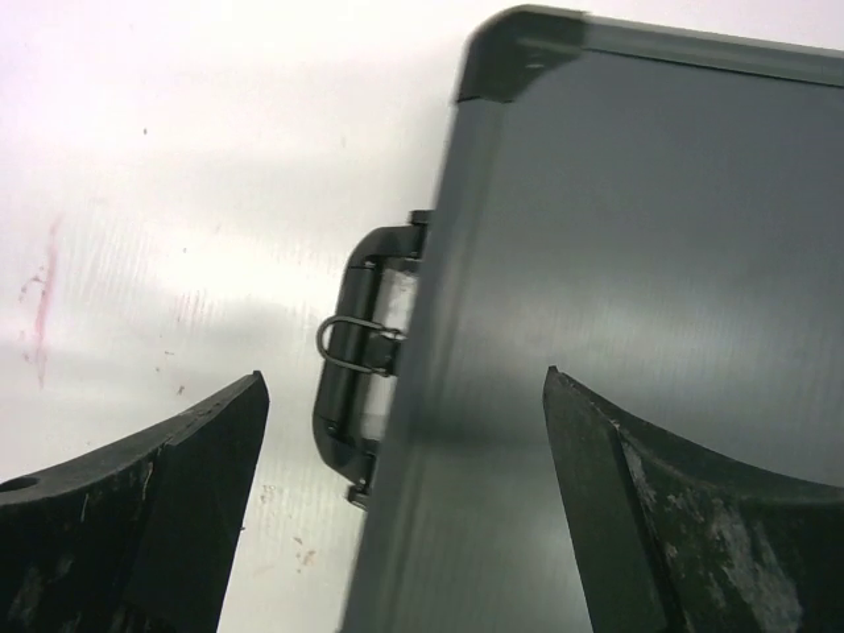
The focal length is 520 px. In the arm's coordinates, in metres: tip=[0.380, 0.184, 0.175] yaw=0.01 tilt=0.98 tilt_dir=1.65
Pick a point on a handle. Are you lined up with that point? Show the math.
Handle: at (347, 451)
Where the gripper would land, going straight down: (426, 383)
Offset right in the image ≈ -0.049 m
Offset up in the image ≈ -0.037 m
Image right, in the arm's axes = (cos(yaw), sin(yaw)) = (cos(0.01), sin(0.01)) = (1.000, 0.010)
Image up, in the arm's axes = (-sin(yaw), cos(yaw)) = (-0.010, 1.000)
Move = offset right × image right + offset up × image up = -0.049 × (1.000, 0.010) + (-0.037) × (-0.010, 1.000) = (-0.049, -0.037) m
Target = tip + move = (0.380, 0.184) + (-0.049, -0.037) = (0.331, 0.147) m
Distance to move = √((-0.049)² + (-0.037)²) = 0.061 m
Lined up (within 0.02 m)? 0.061 ≥ 0.02, so no
